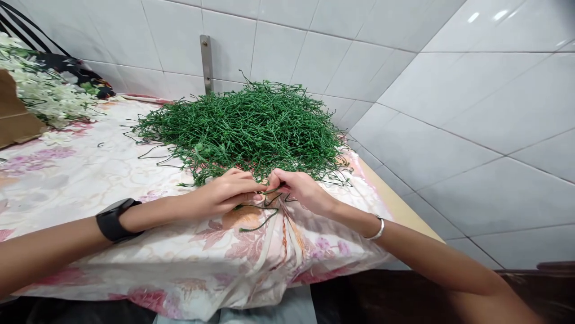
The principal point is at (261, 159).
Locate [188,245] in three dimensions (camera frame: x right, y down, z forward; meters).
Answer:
(-0.090, 0.142, 0.176)

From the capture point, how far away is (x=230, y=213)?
0.711 feet

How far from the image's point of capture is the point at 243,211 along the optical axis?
0.727 feet

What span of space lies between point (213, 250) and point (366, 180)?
34.7cm

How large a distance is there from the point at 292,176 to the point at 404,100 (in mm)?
632

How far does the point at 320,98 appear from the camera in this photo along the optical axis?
0.58 meters

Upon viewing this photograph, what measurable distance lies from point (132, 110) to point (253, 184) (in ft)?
1.73

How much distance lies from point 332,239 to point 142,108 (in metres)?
0.67

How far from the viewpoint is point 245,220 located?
8.21 inches

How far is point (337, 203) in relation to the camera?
18.5 centimetres

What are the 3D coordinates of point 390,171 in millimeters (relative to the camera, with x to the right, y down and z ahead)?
(475, 57, 519)

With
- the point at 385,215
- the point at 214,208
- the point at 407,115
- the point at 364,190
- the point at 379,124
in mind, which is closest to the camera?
the point at 214,208

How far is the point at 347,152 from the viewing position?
403 millimetres

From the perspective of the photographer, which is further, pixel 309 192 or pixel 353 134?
pixel 353 134

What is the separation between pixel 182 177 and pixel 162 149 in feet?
0.39

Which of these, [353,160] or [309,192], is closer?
[309,192]

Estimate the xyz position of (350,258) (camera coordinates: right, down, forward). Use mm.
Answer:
(127, 186, 202)

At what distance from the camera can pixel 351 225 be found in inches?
7.28

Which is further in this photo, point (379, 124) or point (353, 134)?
point (353, 134)

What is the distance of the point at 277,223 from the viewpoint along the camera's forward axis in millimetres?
213

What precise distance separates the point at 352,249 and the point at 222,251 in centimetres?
18.2

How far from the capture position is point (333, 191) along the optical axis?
0.28 metres

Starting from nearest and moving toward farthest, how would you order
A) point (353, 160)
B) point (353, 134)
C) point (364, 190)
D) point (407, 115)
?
1. point (364, 190)
2. point (353, 160)
3. point (407, 115)
4. point (353, 134)
